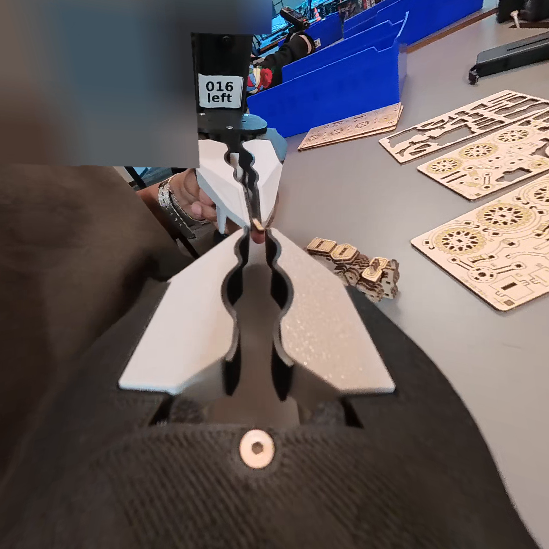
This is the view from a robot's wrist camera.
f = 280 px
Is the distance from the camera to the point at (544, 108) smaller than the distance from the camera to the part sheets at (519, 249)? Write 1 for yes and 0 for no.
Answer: 0
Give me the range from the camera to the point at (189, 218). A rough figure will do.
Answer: around 314 mm
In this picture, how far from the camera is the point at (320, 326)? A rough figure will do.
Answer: around 81 mm
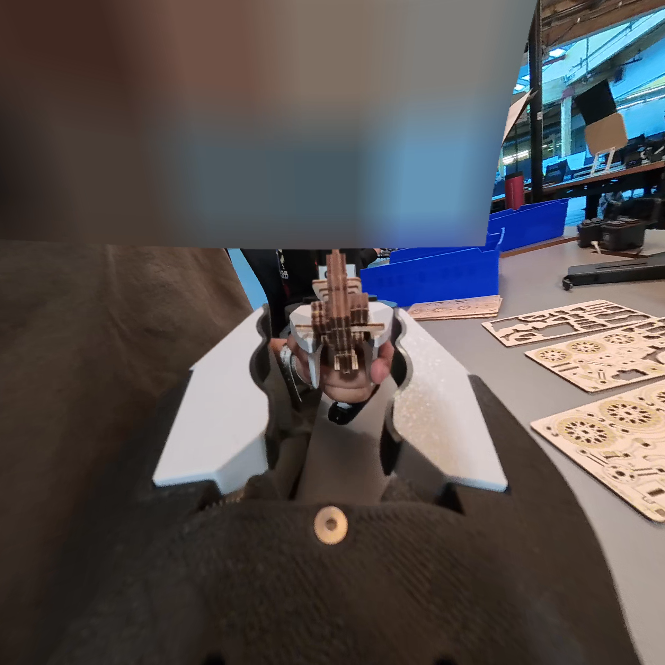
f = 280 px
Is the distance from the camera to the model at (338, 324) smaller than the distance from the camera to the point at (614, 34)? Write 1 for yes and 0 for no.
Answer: 1
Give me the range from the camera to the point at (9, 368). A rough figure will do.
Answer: around 117 mm
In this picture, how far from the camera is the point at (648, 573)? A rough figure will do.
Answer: around 139 mm
